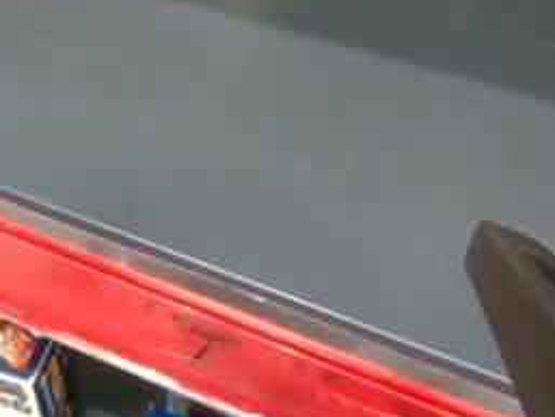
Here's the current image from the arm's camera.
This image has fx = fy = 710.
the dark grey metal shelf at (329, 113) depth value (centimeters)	30.3
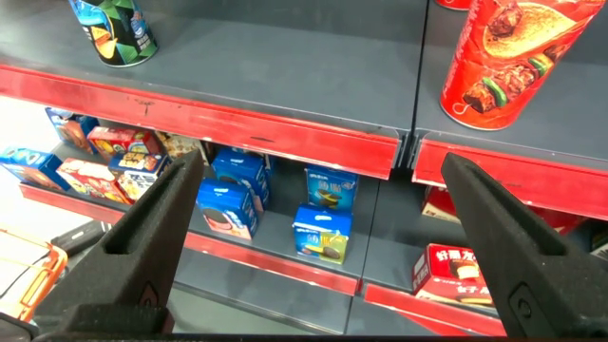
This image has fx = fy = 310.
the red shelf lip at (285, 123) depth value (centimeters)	28.8
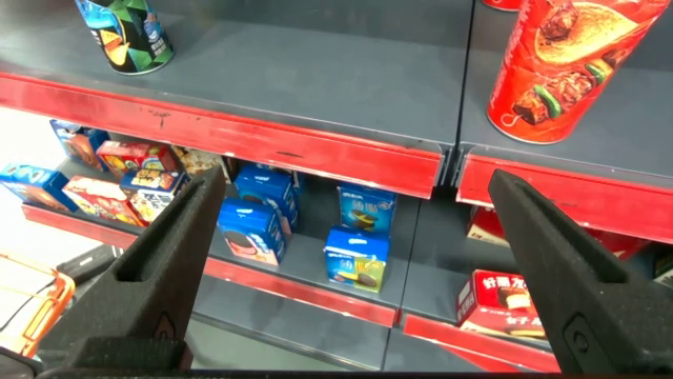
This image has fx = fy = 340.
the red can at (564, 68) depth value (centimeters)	22.3
